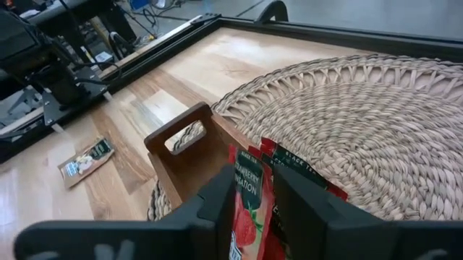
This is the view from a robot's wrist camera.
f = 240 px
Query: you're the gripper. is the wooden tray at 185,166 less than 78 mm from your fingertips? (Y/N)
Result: N.
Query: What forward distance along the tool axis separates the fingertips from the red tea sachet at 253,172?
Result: 0.8 in.
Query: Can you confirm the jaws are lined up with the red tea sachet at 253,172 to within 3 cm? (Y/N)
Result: Y.
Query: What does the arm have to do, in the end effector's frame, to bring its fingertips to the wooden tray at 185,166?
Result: 2.3 in to the left, 2.5 in down, 4.6 in forward.
